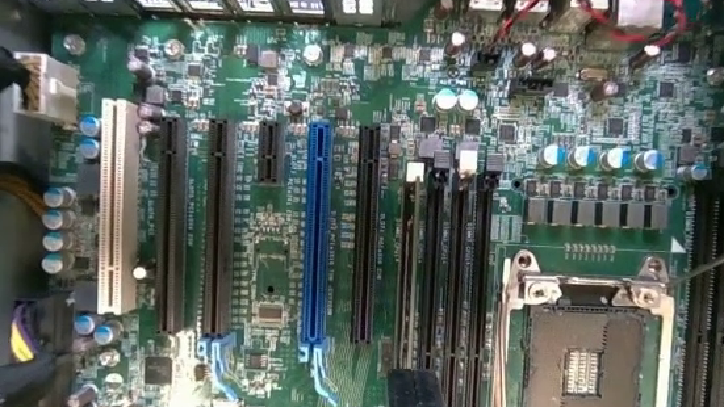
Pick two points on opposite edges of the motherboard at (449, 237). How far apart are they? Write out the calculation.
Physical size ≈ 27.0 cm
Edge pixels: (43, 264), (695, 221)
Size in the image = √((695 − 43)² + (264 − 221)²) = 653 px
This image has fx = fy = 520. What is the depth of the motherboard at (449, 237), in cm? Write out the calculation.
Distance from the camera = focal length × physical size ÷ size in the image = 520 × 27.0 ÷ 653 = 21.5 cm
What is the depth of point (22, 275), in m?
0.21
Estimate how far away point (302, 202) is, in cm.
21.5
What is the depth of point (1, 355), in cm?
19.9
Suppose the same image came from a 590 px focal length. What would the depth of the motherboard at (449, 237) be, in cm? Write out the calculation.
Distance from the camera = focal length × physical size ÷ size in the image = 590 × 27.0 ÷ 653 = 24.4 cm
